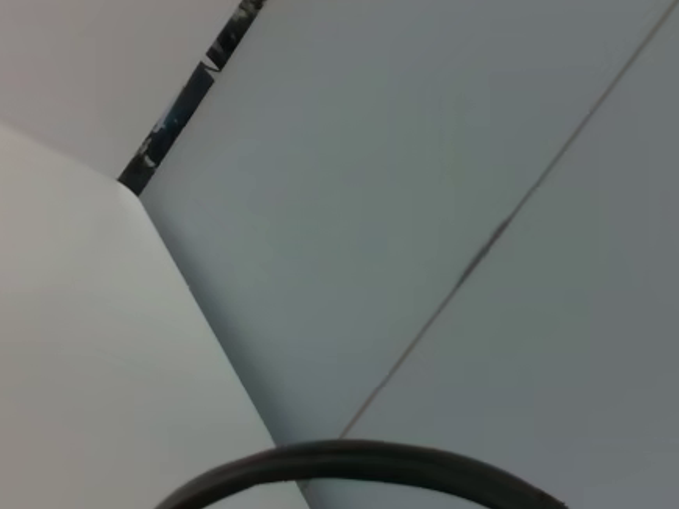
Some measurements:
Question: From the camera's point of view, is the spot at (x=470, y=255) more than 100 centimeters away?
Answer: No

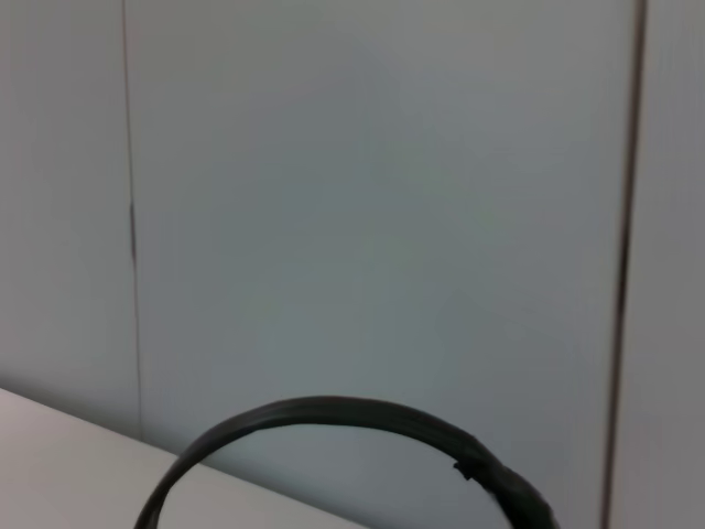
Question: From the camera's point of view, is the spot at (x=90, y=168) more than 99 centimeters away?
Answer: No

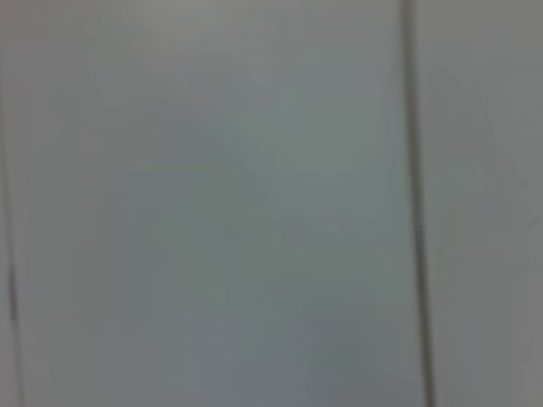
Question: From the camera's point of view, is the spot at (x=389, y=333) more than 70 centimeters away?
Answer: No

